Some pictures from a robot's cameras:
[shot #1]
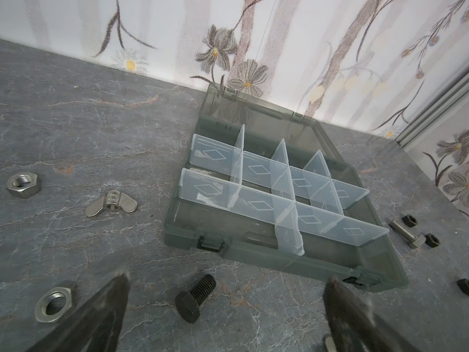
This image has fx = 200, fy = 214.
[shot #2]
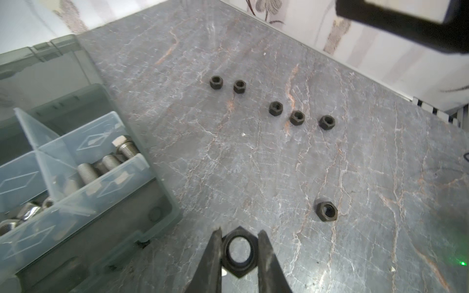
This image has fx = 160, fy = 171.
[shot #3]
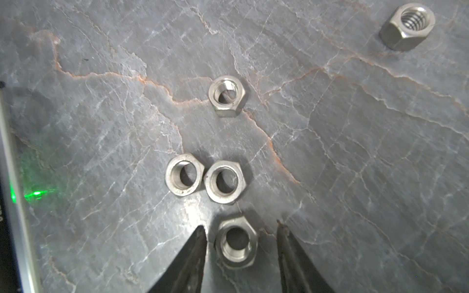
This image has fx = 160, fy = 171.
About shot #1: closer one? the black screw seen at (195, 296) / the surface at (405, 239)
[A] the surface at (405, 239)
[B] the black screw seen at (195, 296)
B
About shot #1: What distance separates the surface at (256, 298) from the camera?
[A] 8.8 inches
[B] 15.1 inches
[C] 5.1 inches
A
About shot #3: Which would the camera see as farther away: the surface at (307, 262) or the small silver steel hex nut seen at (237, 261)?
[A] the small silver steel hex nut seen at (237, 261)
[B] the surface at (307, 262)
A
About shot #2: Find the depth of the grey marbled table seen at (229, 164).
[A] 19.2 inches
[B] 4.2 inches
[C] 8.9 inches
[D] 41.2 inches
C
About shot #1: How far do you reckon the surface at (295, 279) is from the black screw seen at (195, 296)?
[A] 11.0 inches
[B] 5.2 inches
B
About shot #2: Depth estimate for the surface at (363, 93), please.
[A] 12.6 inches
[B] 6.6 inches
A
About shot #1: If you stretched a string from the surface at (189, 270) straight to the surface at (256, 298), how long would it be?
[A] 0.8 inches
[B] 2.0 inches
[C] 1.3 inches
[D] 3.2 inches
D
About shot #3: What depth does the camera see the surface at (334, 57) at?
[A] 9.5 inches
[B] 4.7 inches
B
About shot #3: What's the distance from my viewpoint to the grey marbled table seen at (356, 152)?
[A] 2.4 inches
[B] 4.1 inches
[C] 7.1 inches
B
